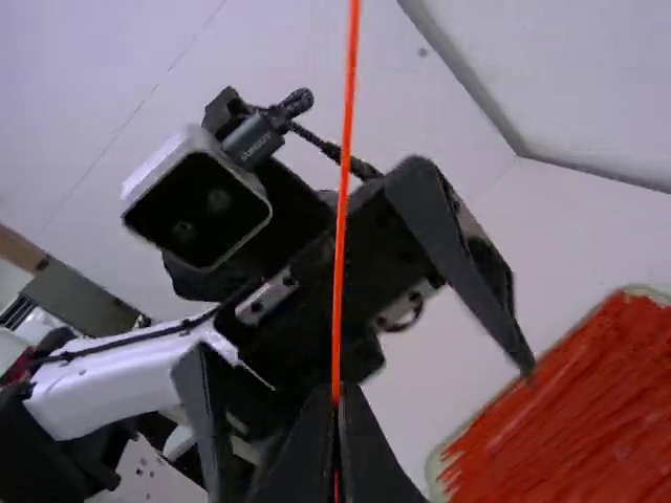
Operator: How far is the surface at (552, 363) located from the surface at (617, 284)?
[1] 578 millimetres [2] 136 millimetres [3] 280 millimetres [4] 1191 millimetres
Robot: 2
Operator: How far does the surface at (200, 205) lie from the point of view of this shot?
[1] 147 millimetres [2] 319 millimetres
Robot: 1
Operator: How much distance separates the camera from the surface at (552, 363)?
[1] 2074 millimetres [2] 261 millimetres [3] 1039 millimetres [4] 521 millimetres
Robot: 4
Operator: What's the camera depth reading for the surface at (46, 53)?
[1] 648 millimetres [2] 1252 millimetres
Robot: 1
Operator: I'm wondering how far the surface at (46, 53) is from the surface at (266, 300).
[1] 1057 millimetres [2] 716 millimetres
Robot: 2
Operator: Find the distance between the surface at (200, 205) and the surface at (189, 40).
[1] 323 millimetres [2] 1353 millimetres [3] 2771 millimetres [4] 661 millimetres
Robot: 4
Operator: What distance separates the surface at (488, 40) from the camera?
[1] 1496 millimetres [2] 660 millimetres [3] 994 millimetres [4] 2252 millimetres
Robot: 2
Operator: How much greater is the camera distance to the surface at (189, 40) than to the surface at (266, 300)?
[1] 489 millimetres [2] 990 millimetres
Robot: 1
